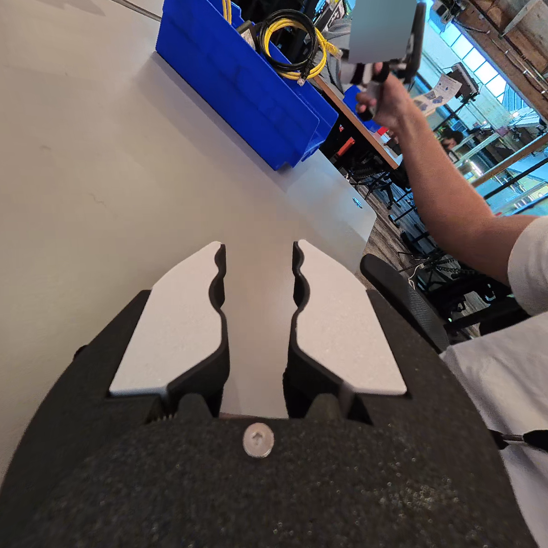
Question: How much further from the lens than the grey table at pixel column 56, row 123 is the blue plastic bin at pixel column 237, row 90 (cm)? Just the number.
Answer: 17.1

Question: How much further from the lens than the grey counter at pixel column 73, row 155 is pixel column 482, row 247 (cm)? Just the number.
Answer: 24.6

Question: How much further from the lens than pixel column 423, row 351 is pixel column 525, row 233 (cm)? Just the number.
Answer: 30.7

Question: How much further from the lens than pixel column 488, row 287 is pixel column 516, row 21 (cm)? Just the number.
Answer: 154.3

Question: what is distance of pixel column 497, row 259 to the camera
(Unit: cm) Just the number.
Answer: 41.2

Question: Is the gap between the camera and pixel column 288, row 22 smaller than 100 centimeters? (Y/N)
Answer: Y

